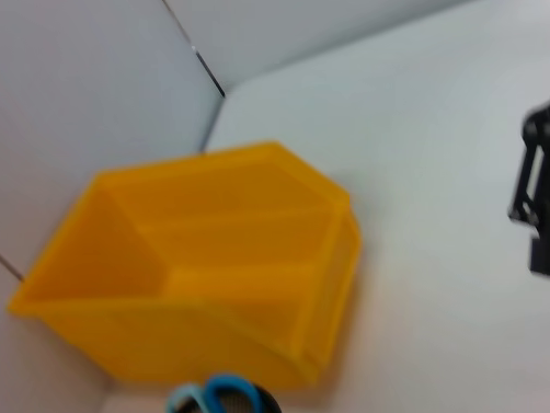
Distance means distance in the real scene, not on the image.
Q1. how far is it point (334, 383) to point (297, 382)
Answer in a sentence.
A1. Between point (334, 383) and point (297, 382), the distance is 3.2 cm.

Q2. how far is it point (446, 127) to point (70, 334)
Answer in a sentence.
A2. Between point (446, 127) and point (70, 334), the distance is 35.7 cm.

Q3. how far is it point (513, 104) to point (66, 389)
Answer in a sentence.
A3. Between point (513, 104) and point (66, 389), the distance is 43.1 cm.

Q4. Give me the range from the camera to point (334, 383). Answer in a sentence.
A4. From where the picture was taken, point (334, 383) is about 45.6 cm away.

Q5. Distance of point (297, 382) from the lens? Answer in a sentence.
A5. Relative to the camera, point (297, 382) sits at a depth of 43.8 cm.

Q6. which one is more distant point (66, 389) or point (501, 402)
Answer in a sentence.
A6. Of point (66, 389) and point (501, 402), the one farther from the camera is point (66, 389).

